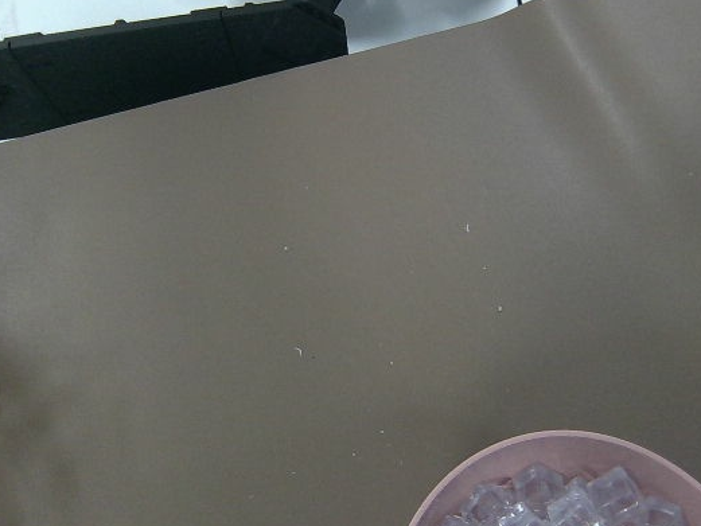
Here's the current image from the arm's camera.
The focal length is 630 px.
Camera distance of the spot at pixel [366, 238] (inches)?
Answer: 19.8
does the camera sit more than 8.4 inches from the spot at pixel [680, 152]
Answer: Yep
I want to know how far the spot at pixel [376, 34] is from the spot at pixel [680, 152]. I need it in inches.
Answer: 14.3
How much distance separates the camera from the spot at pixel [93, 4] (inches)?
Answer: 30.1
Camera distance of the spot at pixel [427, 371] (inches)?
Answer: 18.0
